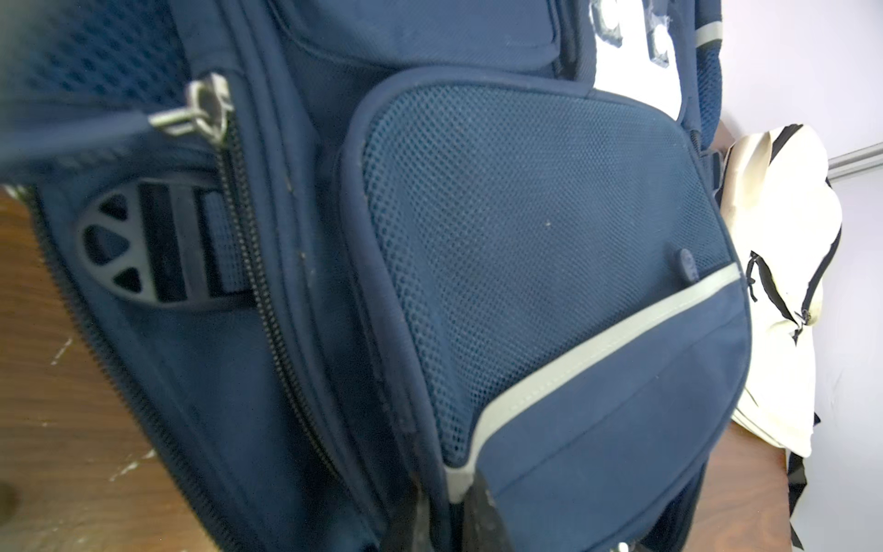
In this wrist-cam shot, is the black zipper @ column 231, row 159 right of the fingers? No
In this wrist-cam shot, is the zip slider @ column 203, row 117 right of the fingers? No
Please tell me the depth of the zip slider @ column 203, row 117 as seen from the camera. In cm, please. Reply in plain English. 7 cm, roughly.
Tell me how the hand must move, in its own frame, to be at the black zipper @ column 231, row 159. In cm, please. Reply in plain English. You'd move 5 cm to the left, 8 cm up and 1 cm forward.
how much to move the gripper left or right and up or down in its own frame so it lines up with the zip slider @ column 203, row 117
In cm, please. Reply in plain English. Aligning the claw with the zip slider @ column 203, row 117 in gripper coordinates takes 5 cm to the left and 9 cm up.
